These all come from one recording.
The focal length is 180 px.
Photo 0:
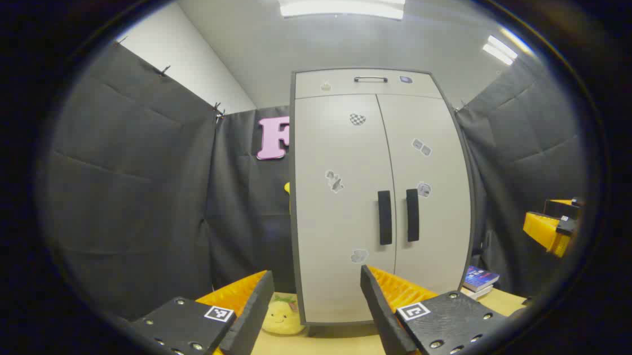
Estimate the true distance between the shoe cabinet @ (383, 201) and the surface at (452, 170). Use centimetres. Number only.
27.0
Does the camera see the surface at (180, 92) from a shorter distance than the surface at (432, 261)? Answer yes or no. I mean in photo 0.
no
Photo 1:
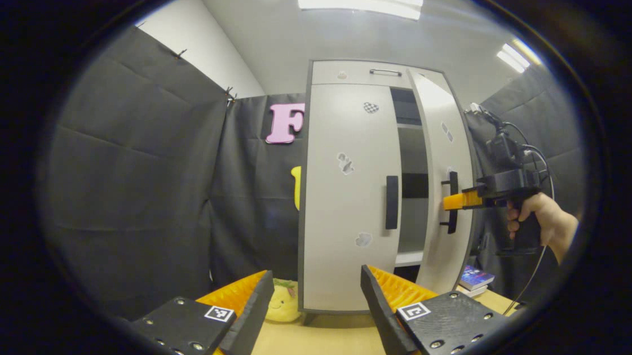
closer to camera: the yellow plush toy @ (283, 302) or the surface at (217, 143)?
yellow plush toy @ (283, 302)
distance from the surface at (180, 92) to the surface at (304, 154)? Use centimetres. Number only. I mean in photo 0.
96.3
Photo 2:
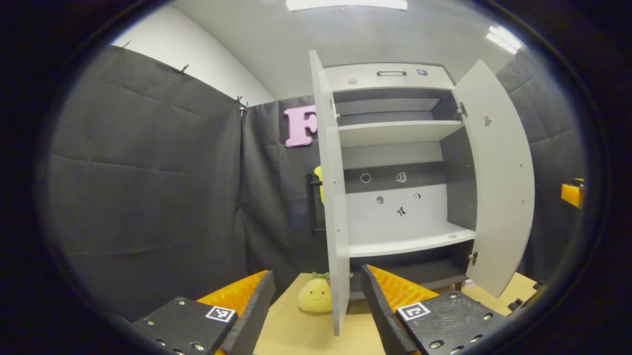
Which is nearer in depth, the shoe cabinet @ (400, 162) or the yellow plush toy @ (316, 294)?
yellow plush toy
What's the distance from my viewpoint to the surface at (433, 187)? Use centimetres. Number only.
66.7
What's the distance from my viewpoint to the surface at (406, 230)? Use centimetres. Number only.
68.4
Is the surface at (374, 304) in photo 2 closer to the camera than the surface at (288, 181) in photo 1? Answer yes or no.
yes
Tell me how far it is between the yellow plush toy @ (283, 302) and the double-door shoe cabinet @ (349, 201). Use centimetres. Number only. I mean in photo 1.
49.5
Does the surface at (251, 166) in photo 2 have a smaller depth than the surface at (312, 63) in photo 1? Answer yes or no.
no
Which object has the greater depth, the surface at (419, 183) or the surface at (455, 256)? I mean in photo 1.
surface at (419, 183)
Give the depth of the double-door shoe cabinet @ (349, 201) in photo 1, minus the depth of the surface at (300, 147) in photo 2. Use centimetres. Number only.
-57.3
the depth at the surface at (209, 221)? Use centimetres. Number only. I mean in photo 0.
95.9
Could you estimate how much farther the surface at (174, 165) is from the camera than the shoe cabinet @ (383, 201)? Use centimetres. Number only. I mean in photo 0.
30.6
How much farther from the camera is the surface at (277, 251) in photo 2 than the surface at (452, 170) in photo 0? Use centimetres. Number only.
53.5
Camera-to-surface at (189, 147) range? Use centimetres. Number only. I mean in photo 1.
79.7
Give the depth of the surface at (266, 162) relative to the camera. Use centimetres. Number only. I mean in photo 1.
105.6
